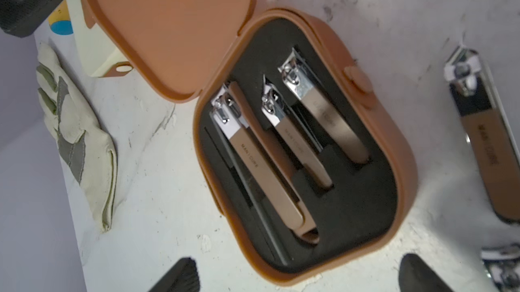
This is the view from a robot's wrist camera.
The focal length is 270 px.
Operator question: is the open brown case at pixel [333, 147] on the right of the gripper?
Answer: yes
Is moving up or moving down in the wrist cam view what aims the gripper at the open brown case at pixel [333, 147]?
Answer: up
Project the fingertip-to-open brown case at pixel [333, 147] vector onto the approach axis: how long is it?
Answer: 3.7 cm
